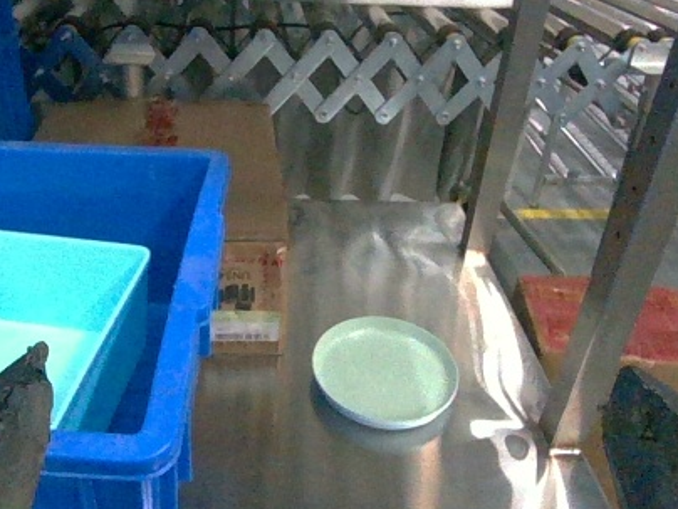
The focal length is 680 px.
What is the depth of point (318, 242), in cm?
113.3
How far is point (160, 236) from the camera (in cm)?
65.4
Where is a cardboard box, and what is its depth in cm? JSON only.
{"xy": [234, 128], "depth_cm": 108.9}
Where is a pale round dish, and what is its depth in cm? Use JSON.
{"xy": [386, 373], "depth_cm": 86.4}
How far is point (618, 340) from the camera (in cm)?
67.5
